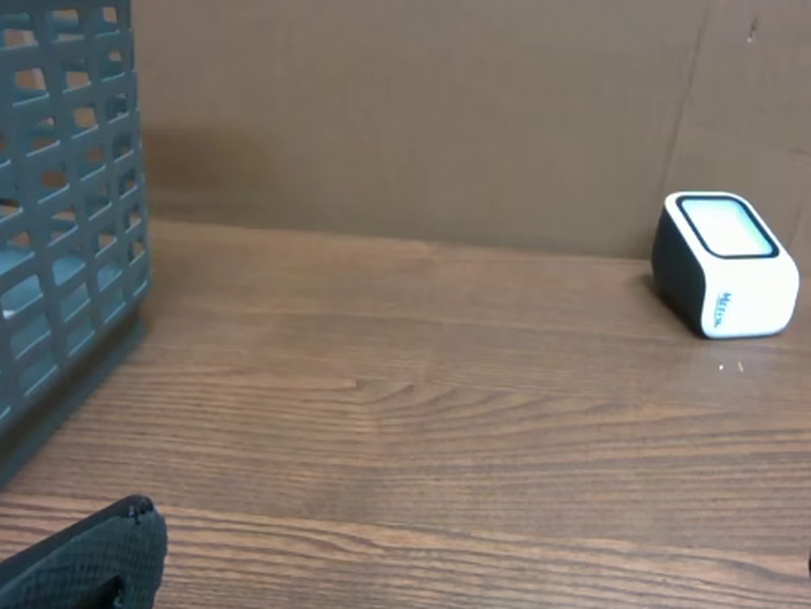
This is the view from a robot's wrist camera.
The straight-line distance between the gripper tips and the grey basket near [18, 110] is 0.288 m.
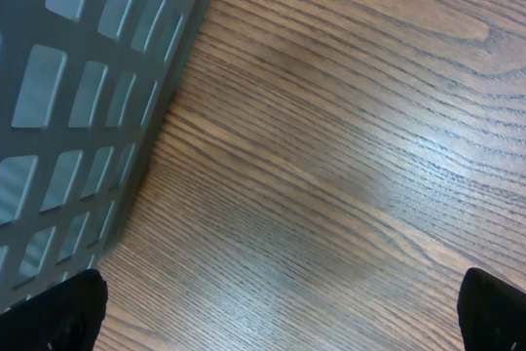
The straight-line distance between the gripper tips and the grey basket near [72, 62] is 0.113 m.
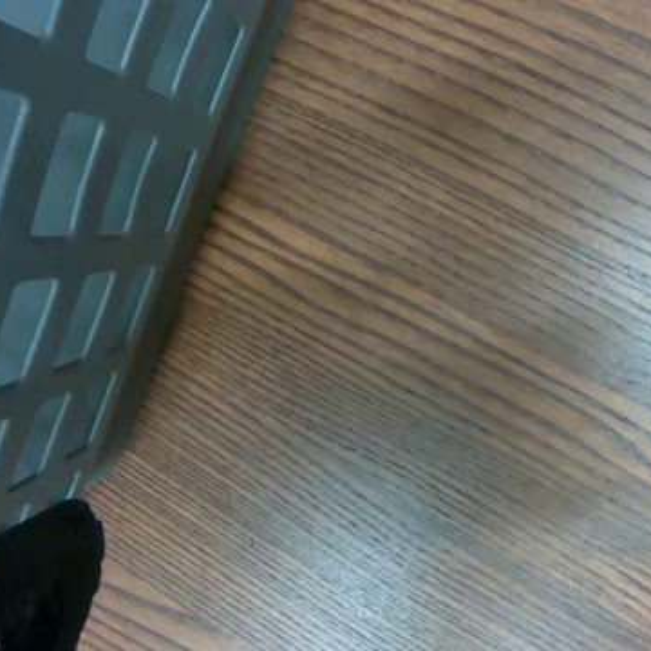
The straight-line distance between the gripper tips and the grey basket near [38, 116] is 0.114 m.
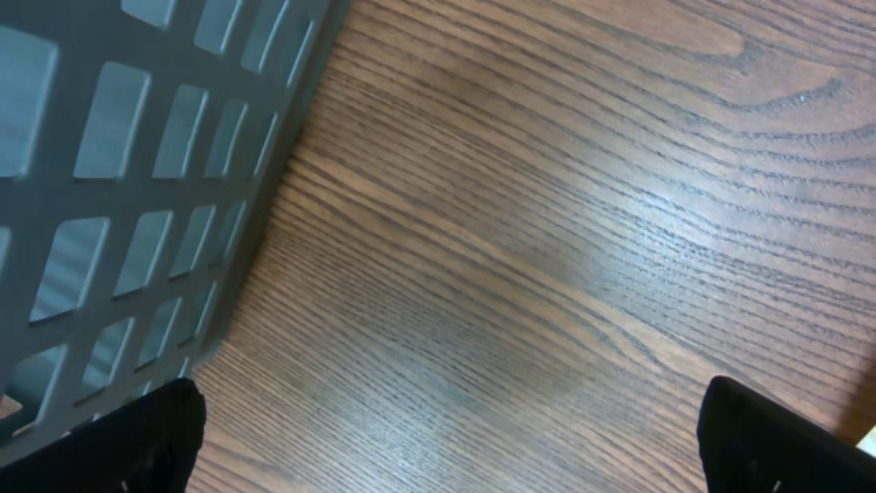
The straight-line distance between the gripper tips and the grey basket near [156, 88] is 0.099 m.
